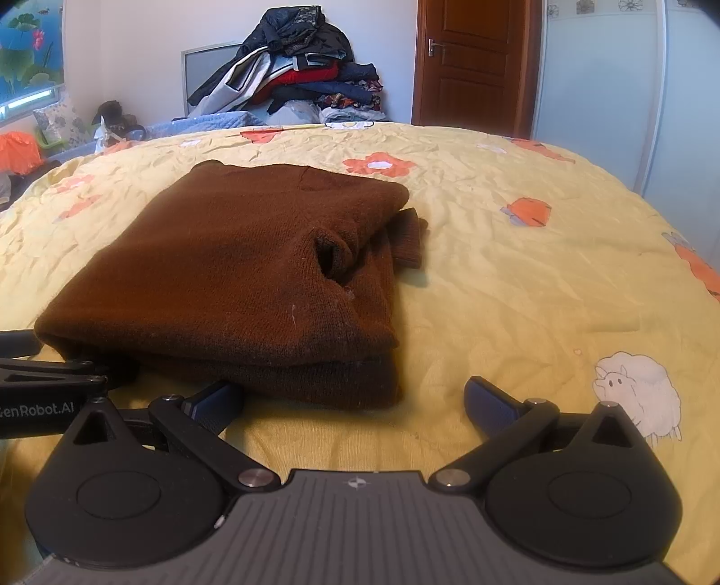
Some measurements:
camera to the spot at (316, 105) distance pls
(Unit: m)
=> Looks like 1.748 m.
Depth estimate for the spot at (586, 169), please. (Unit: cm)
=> Around 47.9 cm.
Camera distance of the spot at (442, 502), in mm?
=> About 51 mm from the camera.
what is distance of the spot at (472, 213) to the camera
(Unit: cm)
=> It's roughly 28.7 cm from the lens.
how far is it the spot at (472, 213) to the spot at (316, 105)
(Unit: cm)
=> They're about 185.8 cm apart.
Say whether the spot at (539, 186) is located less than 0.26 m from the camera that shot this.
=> no
